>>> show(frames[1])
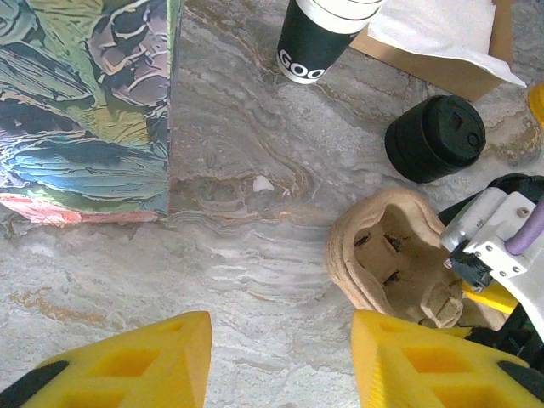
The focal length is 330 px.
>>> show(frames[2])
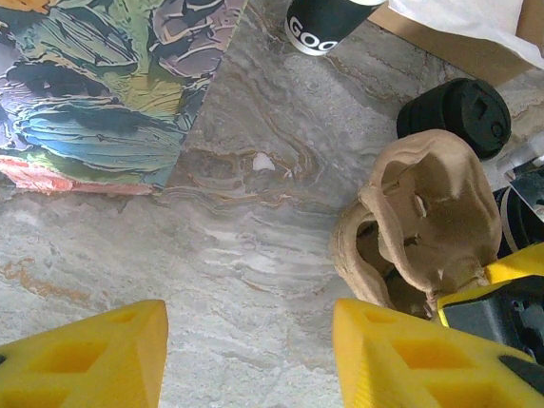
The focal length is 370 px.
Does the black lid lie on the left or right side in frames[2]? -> right
